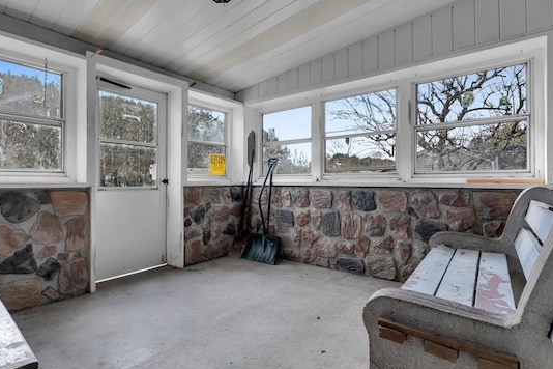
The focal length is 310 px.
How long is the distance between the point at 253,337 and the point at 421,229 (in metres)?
1.96

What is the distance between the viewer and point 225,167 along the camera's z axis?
14.5 feet

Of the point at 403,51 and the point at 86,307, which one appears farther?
the point at 403,51

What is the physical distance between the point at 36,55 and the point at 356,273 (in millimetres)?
3718

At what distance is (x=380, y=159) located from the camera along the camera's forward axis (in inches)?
138

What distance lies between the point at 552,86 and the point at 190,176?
11.9 feet

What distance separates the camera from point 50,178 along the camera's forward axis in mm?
2647

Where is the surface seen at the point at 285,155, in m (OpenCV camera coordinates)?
(0.11, -0.40, 4.29)

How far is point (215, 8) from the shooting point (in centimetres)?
258

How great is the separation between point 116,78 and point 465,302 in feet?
11.4

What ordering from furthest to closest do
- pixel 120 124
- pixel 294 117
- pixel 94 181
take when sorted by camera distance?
1. pixel 294 117
2. pixel 120 124
3. pixel 94 181

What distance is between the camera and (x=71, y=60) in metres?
2.66

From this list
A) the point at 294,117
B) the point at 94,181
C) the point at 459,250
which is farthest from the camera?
the point at 294,117

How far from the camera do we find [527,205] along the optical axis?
7.19 ft

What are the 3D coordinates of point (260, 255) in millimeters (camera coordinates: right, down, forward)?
(-216, 906, 3932)

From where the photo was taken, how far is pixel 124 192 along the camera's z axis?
3.25 metres

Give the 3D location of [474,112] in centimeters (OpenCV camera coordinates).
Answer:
(184, -68, 298)

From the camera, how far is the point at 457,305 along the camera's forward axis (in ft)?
3.23

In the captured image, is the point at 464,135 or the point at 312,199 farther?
the point at 312,199

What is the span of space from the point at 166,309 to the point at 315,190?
213cm

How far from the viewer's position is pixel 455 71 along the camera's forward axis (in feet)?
10.0

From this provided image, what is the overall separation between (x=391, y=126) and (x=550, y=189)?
144 cm
